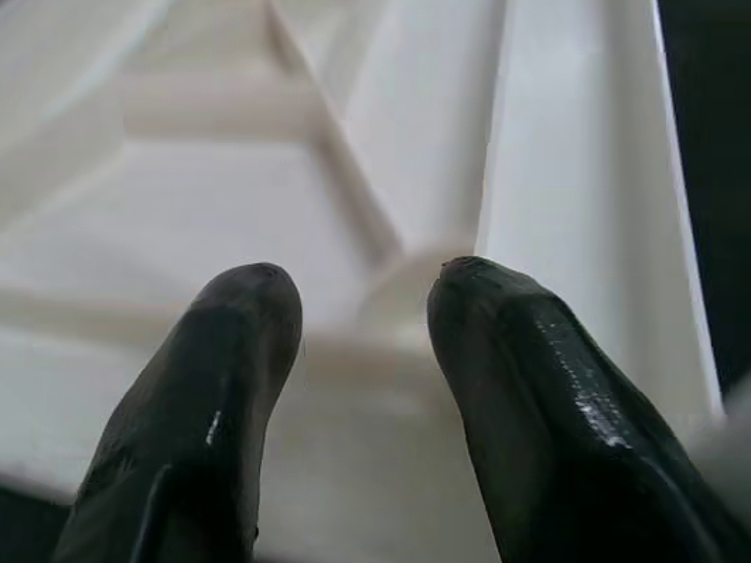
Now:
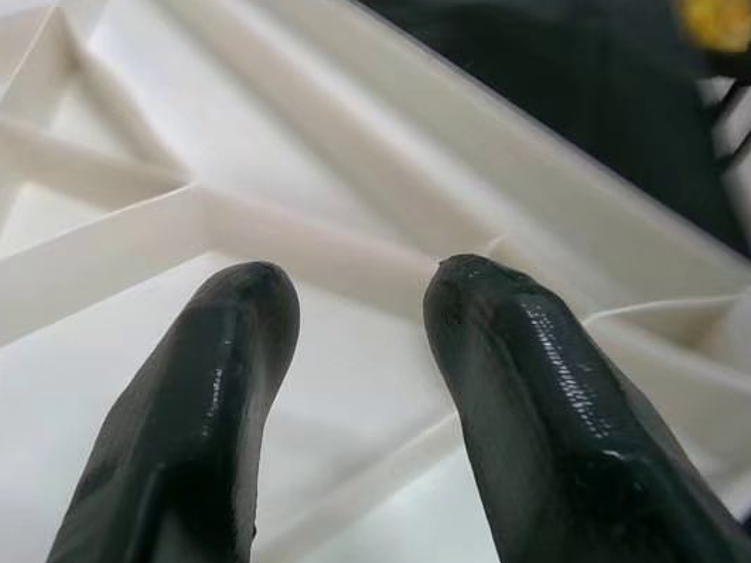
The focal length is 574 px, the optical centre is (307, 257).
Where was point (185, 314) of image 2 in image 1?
on the gripper
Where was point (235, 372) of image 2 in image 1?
on the gripper
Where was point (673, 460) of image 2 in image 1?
on the gripper
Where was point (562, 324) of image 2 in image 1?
on the gripper
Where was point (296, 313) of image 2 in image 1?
on the gripper
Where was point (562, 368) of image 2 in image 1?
on the gripper
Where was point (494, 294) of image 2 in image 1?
on the gripper
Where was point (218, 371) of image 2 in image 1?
on the gripper
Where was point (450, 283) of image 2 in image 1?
on the gripper
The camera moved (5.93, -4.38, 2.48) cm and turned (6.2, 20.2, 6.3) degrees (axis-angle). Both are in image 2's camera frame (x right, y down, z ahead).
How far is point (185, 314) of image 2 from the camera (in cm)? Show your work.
In image 1: it moves with the camera, so can't triangulate
Depth by eye ≈ 7.3 cm
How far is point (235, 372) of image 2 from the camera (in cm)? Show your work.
In image 1: it moves with the camera, so can't triangulate
Depth by eye ≈ 6.6 cm
